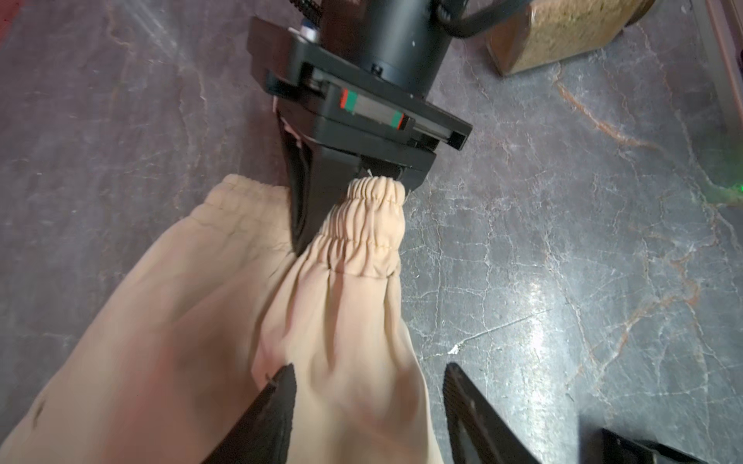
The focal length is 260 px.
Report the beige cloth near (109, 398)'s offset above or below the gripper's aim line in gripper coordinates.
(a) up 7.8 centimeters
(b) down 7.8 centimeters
(b) down 7.8 centimeters
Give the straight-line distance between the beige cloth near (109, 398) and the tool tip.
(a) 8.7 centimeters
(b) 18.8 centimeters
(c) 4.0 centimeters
(b) 18.8 centimeters
